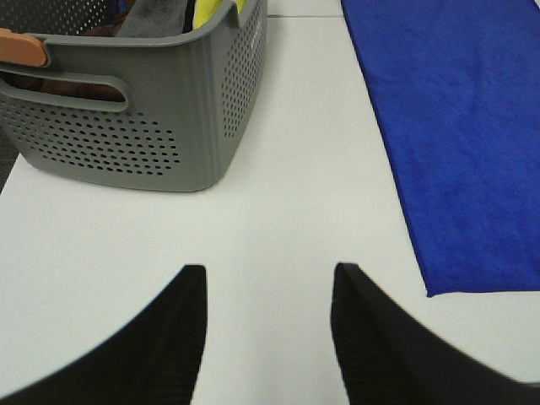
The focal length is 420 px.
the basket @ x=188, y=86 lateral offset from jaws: Left by 2.4 inches.
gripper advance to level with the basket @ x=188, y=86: 9.5 inches.
